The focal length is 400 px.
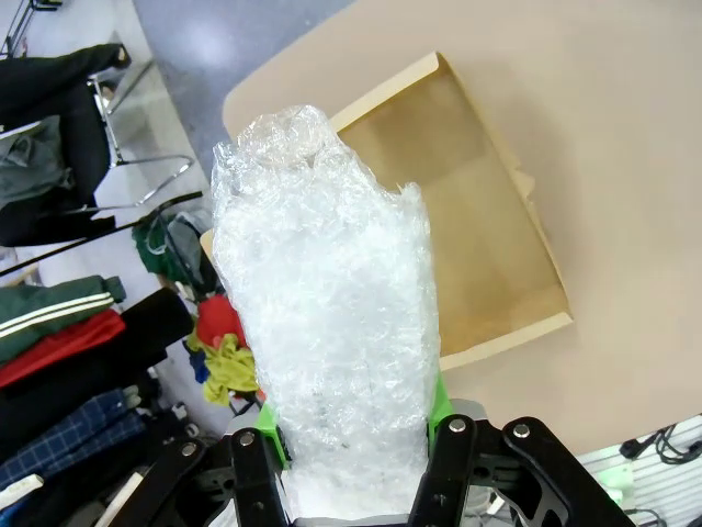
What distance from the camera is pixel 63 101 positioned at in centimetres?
131.2

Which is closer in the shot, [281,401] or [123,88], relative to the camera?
[281,401]

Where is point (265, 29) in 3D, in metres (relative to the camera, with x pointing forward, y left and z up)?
(1.301, 0.338, 0.916)

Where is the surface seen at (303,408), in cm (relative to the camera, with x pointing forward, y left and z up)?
(11.2, 1.5, -4.1)

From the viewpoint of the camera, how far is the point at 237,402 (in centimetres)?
183.1

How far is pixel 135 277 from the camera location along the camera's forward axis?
2.04 m

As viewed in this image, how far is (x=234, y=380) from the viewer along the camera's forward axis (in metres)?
1.55

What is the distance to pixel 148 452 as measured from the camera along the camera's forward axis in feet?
3.99

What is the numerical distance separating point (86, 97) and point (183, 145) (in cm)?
51.4

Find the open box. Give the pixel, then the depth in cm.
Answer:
[472, 231], 38.7 cm

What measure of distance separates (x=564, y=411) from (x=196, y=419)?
2365mm

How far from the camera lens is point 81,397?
0.92m

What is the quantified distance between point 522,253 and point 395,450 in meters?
0.31

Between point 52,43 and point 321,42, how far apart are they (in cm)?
276.0

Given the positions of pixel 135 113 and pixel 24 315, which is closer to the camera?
pixel 24 315

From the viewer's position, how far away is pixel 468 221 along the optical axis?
0.39m

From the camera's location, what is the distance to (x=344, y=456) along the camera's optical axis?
11.7 centimetres

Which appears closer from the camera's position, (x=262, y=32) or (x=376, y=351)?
(x=376, y=351)
